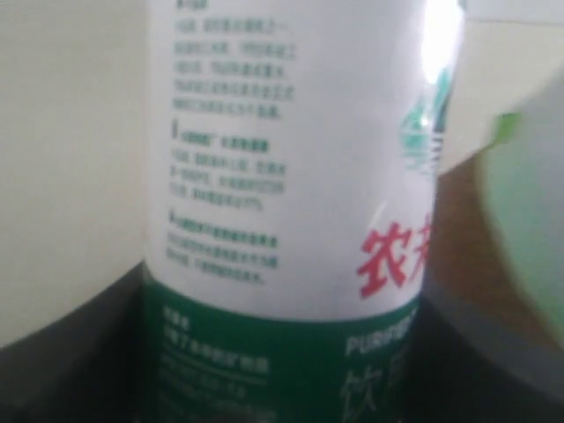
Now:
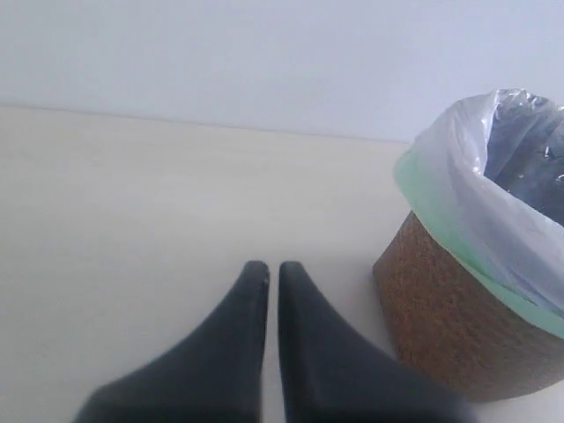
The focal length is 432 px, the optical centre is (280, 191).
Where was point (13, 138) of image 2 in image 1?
out of view
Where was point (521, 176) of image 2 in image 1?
out of view
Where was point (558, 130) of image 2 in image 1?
out of view
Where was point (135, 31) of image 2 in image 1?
out of view
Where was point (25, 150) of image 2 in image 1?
out of view
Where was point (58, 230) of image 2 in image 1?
out of view
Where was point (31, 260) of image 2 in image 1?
out of view
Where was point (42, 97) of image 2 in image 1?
out of view
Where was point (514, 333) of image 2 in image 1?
out of view
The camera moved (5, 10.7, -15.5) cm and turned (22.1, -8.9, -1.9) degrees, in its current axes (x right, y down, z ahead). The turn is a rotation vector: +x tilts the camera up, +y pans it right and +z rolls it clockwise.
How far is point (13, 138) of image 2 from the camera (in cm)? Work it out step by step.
In image 1: out of view, so can't triangulate
Depth by eye ≈ 52.9 cm
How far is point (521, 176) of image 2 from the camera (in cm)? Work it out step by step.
In image 1: out of view, so can't triangulate
Depth by eye ≈ 44.6 cm
